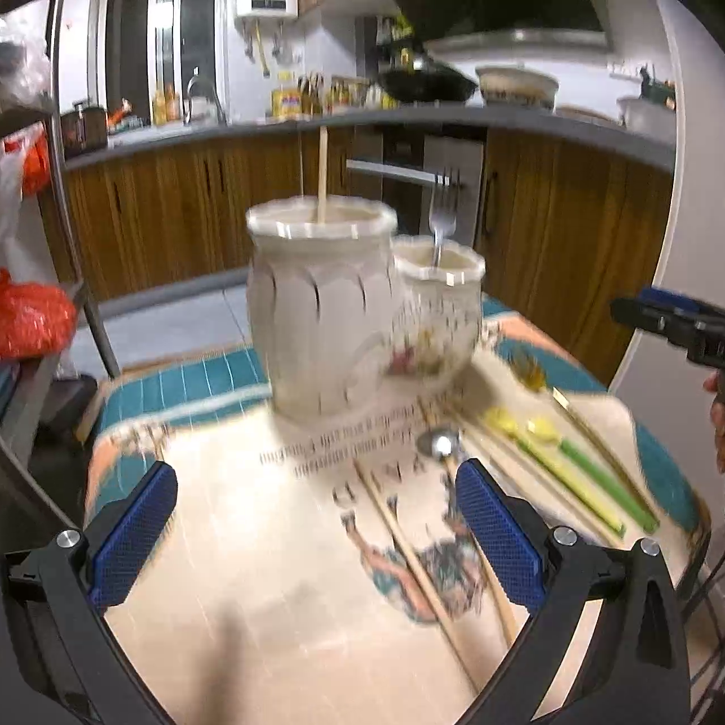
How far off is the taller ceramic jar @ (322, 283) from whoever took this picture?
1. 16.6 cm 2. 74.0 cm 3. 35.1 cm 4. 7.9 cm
1.

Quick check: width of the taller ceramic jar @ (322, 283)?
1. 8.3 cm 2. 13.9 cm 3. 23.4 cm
1.

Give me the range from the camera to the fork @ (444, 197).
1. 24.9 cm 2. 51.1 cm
1.

